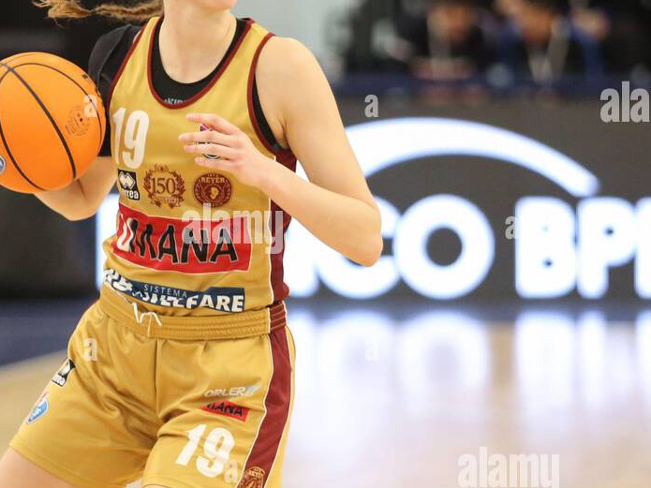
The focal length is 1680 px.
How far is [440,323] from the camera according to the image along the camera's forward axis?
10981 mm

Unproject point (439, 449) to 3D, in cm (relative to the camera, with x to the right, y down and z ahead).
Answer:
(46, 83, 683)

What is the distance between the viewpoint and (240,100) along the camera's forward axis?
3.00 meters

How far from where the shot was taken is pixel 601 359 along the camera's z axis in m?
9.35

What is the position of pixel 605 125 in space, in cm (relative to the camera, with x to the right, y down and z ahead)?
(196, -83, 1193)

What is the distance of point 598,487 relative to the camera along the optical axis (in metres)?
6.10

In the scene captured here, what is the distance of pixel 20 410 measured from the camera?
7653mm

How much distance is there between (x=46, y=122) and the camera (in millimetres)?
3084

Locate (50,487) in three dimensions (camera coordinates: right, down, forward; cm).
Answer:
(-49, 44, 298)

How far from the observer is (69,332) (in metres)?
10.4

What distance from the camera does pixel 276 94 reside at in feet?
9.84

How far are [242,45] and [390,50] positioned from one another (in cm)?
1062

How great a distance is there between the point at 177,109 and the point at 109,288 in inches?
14.3

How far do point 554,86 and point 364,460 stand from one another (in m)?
6.08

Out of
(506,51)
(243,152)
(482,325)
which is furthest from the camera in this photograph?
(506,51)

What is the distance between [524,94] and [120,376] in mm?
9351

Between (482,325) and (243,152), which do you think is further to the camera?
(482,325)

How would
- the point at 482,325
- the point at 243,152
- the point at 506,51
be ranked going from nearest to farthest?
the point at 243,152 → the point at 482,325 → the point at 506,51

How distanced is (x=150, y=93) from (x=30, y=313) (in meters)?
8.72

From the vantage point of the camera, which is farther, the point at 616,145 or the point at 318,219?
the point at 616,145

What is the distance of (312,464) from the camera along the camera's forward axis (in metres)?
6.51

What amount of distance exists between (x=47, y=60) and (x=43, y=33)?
36.9ft
